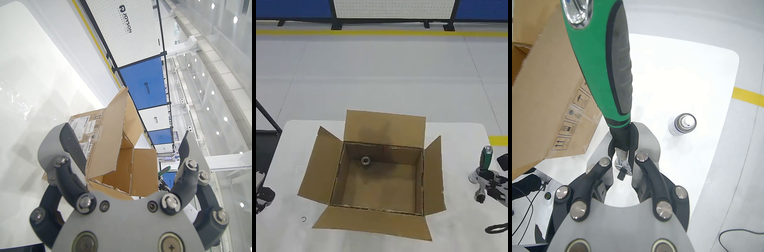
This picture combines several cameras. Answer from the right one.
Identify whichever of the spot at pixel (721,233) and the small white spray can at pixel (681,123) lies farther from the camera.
The spot at pixel (721,233).

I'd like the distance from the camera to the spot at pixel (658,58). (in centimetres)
38.6 centimetres.

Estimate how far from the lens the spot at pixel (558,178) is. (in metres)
0.373 metres.

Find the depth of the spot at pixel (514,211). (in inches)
40.0 inches.

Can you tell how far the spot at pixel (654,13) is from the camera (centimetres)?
114.1 centimetres.

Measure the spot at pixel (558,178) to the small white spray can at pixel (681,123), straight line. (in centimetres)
43.2 centimetres.

